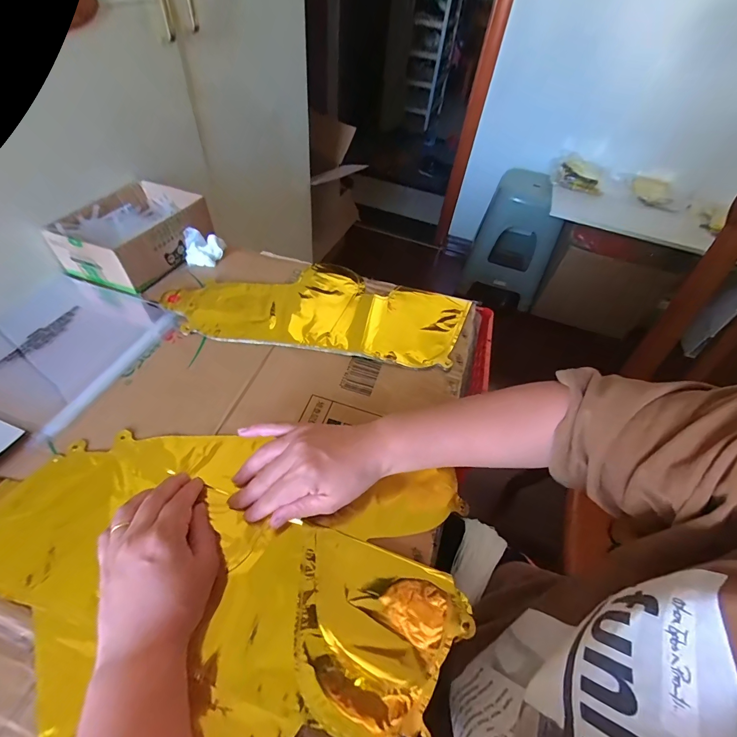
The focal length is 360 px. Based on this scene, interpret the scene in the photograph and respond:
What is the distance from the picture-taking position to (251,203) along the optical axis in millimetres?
1342

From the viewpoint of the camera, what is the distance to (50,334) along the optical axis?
456 mm

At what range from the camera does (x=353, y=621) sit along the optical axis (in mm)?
279

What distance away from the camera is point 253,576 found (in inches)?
11.95

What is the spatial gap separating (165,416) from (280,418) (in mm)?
125

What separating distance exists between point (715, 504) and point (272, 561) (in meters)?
0.319

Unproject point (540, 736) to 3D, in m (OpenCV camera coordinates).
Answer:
(0.097, 0.209, 0.203)

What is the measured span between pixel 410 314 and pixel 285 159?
3.171 ft

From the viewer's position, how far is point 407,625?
28.4cm

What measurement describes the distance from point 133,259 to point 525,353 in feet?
4.857

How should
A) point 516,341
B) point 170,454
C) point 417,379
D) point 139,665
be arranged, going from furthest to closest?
point 516,341
point 417,379
point 170,454
point 139,665

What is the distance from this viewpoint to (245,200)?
1.334 meters

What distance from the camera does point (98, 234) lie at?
0.515 meters

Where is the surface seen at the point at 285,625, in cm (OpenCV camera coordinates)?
(-6.7, 20.5, 28.7)

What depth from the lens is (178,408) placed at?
0.402 metres

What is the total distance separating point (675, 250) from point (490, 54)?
1052 millimetres

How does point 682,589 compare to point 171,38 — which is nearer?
point 682,589

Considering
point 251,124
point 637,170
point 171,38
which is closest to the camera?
point 171,38

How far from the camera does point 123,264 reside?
47.6 cm

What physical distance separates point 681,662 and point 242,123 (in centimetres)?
140.0

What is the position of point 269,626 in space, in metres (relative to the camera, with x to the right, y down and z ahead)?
(-0.079, 0.204, 0.283)

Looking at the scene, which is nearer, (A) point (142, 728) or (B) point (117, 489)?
(A) point (142, 728)

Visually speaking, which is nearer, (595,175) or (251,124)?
(251,124)
